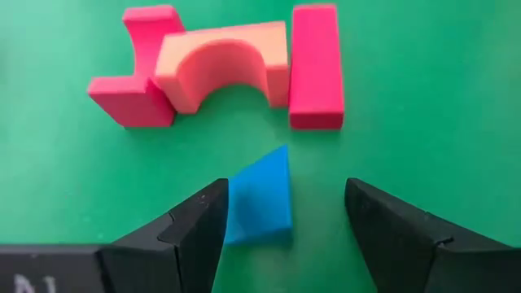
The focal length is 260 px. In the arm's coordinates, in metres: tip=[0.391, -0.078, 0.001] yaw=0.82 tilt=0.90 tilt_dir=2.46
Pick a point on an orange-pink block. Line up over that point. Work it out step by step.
Orange-pink block: at (212, 58)
Going straight down, the gripper lands at: (287, 194)
Offset right in the picture ~ -0.032 m
Offset up in the picture ~ 0.066 m
Picture right, in the arm's axes = (cos(yaw), sin(yaw)) = (cos(0.82), sin(0.82)) = (0.682, 0.731)
Picture up, in the arm's axes = (-sin(yaw), cos(yaw)) = (-0.731, 0.682)
Move = offset right * picture right + offset up * picture up = -0.032 * (0.682, 0.731) + 0.066 * (-0.731, 0.682) = (-0.070, 0.022) m
Goal = tip + move = (0.391, -0.078) + (-0.070, 0.022) = (0.321, -0.056) m
Length of the move = sqrt((-0.070)**2 + 0.022**2) = 0.073 m
Lined up already (within 0.02 m)? 0.073 >= 0.02, so no
